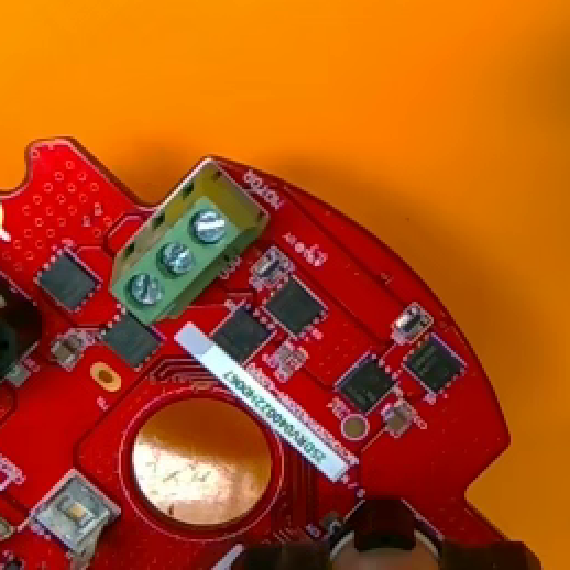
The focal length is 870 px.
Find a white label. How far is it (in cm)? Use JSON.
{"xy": [262, 399], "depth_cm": 10.7}
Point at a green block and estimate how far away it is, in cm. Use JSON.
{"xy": [174, 256], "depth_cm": 9.8}
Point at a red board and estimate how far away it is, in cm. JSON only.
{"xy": [326, 359], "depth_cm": 10.7}
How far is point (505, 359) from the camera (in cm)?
13.7
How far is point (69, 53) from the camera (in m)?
0.120
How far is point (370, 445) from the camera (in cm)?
10.9
